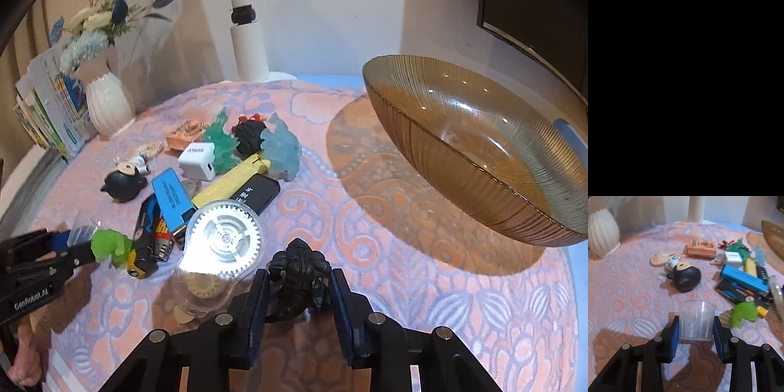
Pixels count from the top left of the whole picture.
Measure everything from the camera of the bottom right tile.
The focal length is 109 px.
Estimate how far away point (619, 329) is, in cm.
10.7
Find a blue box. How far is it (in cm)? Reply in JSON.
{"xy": [744, 278], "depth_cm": 14.8}
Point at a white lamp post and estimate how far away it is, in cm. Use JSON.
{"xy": [697, 203], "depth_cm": 23.3}
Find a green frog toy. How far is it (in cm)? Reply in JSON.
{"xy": [744, 312], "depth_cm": 10.3}
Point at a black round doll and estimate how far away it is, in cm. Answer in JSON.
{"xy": [686, 277], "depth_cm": 12.9}
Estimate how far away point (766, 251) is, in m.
0.254
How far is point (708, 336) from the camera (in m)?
0.103
